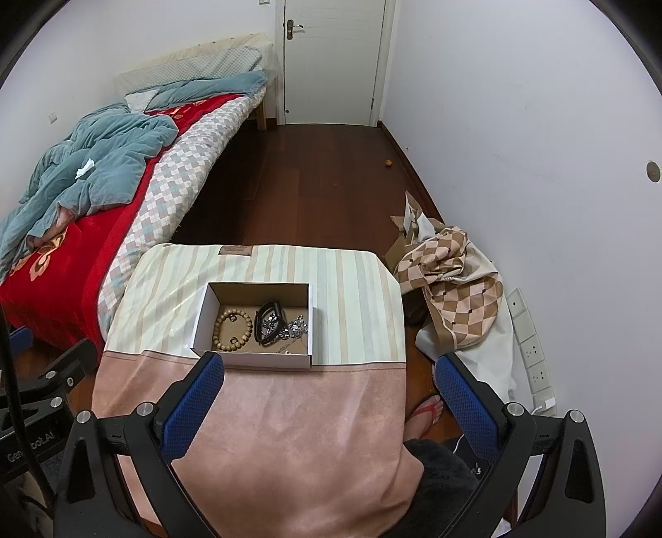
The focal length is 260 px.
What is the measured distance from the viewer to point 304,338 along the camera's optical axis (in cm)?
43.1

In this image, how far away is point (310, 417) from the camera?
355mm

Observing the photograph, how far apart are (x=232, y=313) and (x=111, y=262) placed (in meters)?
0.365

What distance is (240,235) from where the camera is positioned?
3.928 feet

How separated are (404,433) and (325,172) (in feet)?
4.927

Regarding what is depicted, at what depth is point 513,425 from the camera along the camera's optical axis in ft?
0.186

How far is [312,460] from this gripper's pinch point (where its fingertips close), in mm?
298

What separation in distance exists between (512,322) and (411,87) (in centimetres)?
157.3

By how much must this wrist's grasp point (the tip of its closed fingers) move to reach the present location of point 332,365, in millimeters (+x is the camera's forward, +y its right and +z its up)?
(279, 4, -102)

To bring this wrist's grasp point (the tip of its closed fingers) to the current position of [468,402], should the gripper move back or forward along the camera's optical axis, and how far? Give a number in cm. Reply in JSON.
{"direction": "back", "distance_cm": 5.1}

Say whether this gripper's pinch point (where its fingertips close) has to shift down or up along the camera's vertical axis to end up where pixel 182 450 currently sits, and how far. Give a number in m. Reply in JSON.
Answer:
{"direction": "down", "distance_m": 0.023}

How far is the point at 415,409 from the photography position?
29.18 inches

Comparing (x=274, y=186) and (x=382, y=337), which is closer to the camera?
(x=382, y=337)

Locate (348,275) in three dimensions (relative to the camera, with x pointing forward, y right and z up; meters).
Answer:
(0.510, 0.040, 0.013)

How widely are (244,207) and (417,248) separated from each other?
95.6 cm

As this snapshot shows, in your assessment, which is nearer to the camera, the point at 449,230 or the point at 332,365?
the point at 332,365

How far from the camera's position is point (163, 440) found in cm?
5.8

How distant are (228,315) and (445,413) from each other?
770 mm

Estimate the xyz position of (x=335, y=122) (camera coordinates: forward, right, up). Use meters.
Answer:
(2.087, 0.059, 1.506)

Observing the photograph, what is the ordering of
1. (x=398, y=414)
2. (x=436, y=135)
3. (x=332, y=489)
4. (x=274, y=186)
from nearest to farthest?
(x=332, y=489), (x=398, y=414), (x=436, y=135), (x=274, y=186)

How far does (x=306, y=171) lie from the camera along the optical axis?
1.557 metres

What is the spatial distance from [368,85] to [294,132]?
0.801 metres

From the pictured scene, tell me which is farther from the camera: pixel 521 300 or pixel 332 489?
pixel 521 300

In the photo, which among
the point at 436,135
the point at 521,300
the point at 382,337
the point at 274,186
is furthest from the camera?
the point at 274,186

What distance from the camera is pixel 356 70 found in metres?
1.632

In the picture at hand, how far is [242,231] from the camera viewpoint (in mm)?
1214

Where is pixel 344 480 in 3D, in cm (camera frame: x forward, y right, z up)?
(29.6, 2.4, -29.8)
